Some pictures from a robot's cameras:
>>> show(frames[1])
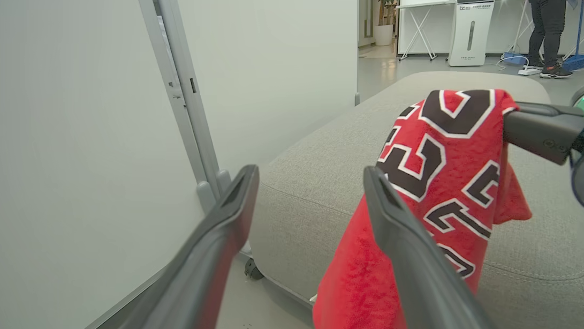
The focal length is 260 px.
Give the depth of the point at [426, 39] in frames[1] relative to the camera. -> 352.5 centimetres
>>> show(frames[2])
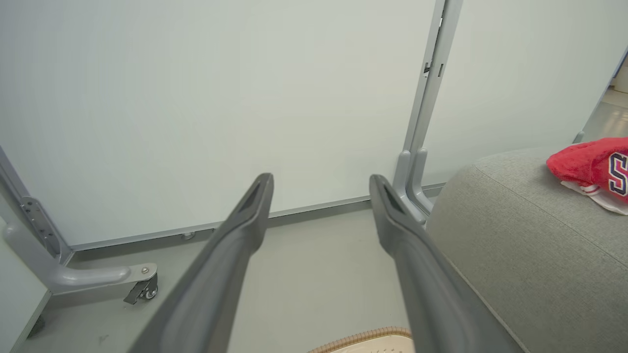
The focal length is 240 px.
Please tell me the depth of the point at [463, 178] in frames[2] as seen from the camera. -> 52.0 centimetres
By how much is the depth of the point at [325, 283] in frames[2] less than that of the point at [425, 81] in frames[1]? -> 32.8 centimetres
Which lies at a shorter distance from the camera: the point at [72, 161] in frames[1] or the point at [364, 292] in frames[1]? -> the point at [364, 292] in frames[1]
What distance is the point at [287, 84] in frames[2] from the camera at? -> 55.5 centimetres
